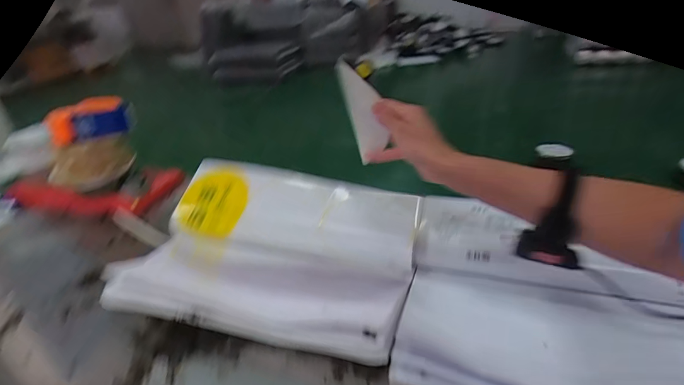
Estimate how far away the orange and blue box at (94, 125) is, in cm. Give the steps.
Edge pixels: (47, 129), (131, 109)
True span ≈ 18.7 cm
Span in pixels = sqrt((131 - 47)^2 + (129 - 109)^2) = 86 px
Focal length ≈ 380 px
Depth = focal length * true span / span in pixels = 380 * 18.7 / 86 = 82.6 cm
